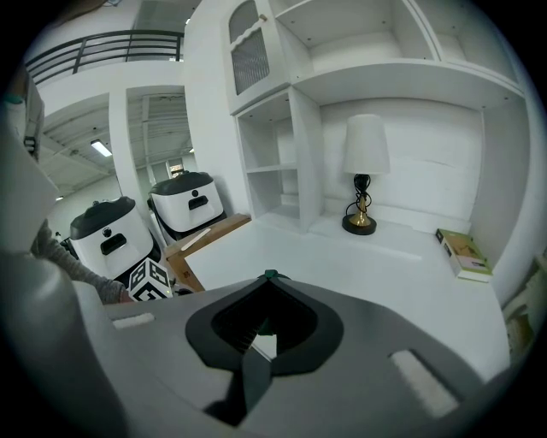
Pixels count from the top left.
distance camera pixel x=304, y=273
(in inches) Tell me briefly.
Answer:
It's roughly 12.3 inches from the lens.
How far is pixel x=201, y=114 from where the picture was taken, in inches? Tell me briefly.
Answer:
Depth: 40.0 inches.
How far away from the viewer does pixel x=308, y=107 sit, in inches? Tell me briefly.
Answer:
That's 14.2 inches.
